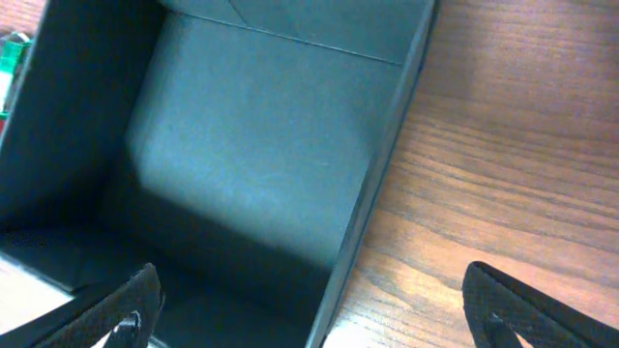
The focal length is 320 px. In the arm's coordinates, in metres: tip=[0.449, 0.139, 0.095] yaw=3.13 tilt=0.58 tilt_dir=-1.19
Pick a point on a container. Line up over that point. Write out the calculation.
Container: pixel (207, 115)
Spot straight below the gripper: (347, 244)
Error right in the image ≈ -0.100 m
Error up in the image ≈ 0.089 m
Image right, in the arm's axes = (cos(yaw), sin(yaw)) = (cos(3.13), sin(3.13)) = (-1.000, 0.012)
Image up, in the arm's axes = (-sin(yaw), cos(yaw)) = (-0.012, -1.000)
Move = error right × image right + error up × image up = -0.100 × (-1.000, 0.012) + 0.089 × (-0.012, -1.000) = (0.099, -0.090) m
New position = tip + move = (0.449, 0.139) + (0.099, -0.090) = (0.548, 0.049) m
Length of the move = √(0.099² + (-0.090)²) = 0.134 m
Lined up already (within 0.02 m)? 0.134 ≥ 0.02, so no
